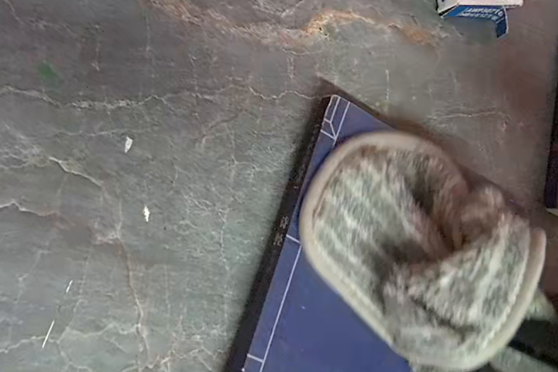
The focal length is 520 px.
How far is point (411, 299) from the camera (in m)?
0.216
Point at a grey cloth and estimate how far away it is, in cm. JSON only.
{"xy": [418, 239], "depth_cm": 23.0}
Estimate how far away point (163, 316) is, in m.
0.221
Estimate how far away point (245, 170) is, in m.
0.243
